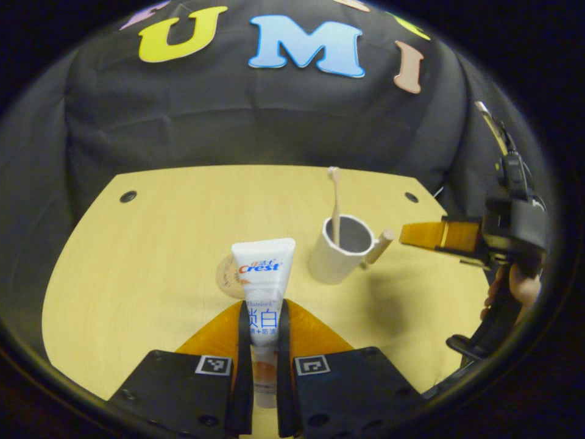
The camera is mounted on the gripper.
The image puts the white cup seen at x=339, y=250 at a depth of 28 centimetres.
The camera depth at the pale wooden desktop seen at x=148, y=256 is 33 centimetres.
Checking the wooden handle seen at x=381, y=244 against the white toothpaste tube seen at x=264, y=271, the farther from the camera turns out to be the wooden handle.
